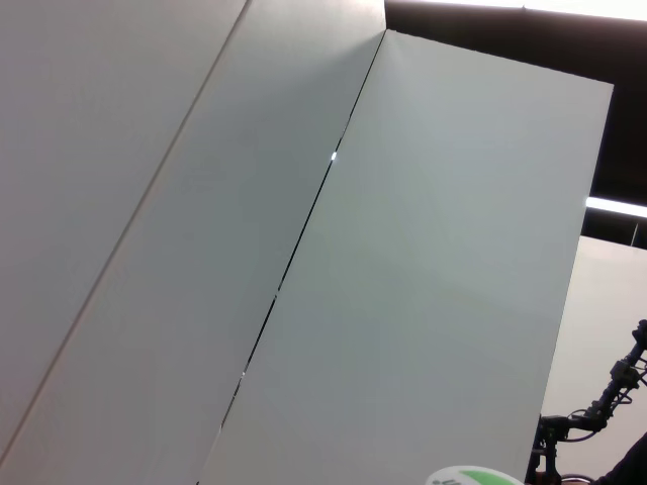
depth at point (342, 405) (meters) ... 0.836
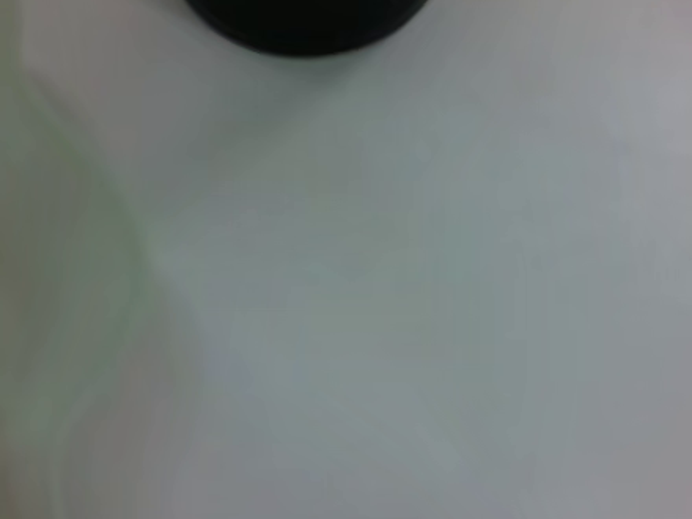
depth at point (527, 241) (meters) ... 0.243
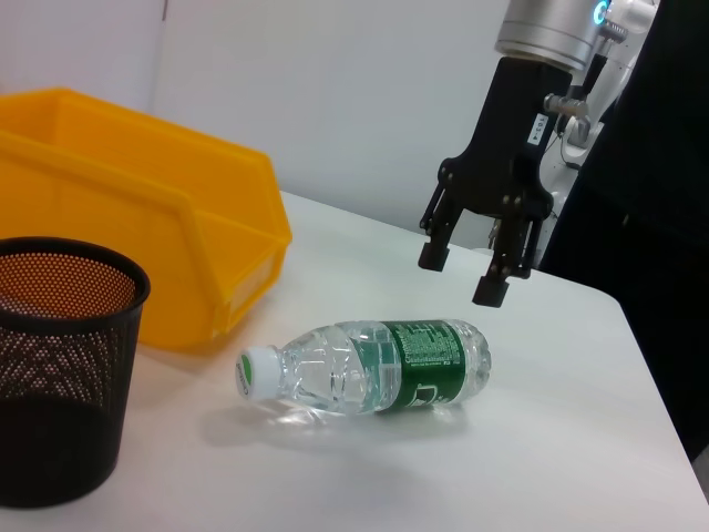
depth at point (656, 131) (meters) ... 1.029
